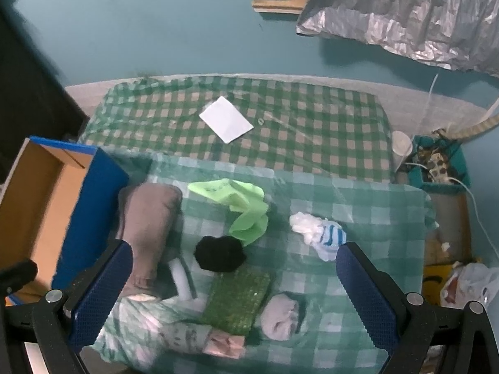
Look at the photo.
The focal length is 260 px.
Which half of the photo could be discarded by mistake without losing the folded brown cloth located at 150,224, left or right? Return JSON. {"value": "right"}
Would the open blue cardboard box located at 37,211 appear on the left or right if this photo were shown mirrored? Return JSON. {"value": "right"}
